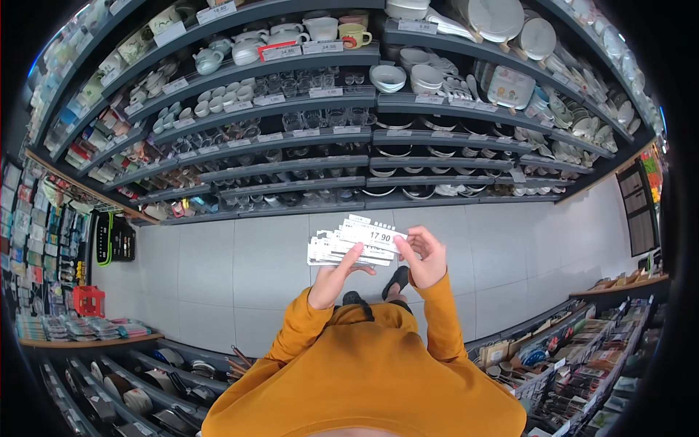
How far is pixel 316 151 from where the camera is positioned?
3.209ft

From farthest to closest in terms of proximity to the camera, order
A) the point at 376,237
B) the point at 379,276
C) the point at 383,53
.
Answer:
the point at 379,276 → the point at 383,53 → the point at 376,237

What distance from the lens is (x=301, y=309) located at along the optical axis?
0.33 meters

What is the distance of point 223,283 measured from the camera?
5.129ft

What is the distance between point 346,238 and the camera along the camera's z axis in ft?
1.05

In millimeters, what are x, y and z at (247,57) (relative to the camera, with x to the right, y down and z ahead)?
(-236, -439, 435)

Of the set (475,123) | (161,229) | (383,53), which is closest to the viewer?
(383,53)

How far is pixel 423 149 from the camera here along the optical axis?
3.155 ft

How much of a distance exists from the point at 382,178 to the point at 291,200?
57.7cm

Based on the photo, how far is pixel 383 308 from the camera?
0.61 m

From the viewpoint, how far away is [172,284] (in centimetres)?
157.1

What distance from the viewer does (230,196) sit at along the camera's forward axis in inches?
51.20

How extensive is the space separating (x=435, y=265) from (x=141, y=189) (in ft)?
5.88

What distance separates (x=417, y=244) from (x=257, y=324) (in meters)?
1.49

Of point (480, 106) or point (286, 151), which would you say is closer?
point (480, 106)

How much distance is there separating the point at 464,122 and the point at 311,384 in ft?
3.88

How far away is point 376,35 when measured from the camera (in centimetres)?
41.5

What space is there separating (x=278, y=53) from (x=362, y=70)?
466mm

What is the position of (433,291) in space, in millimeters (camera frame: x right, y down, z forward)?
(149, 106, 313)

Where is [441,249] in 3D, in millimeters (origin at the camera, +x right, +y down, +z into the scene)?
(157, 39, 309)

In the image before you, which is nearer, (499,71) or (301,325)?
(301,325)

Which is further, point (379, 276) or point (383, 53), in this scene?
point (379, 276)

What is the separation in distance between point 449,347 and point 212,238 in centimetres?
180.2
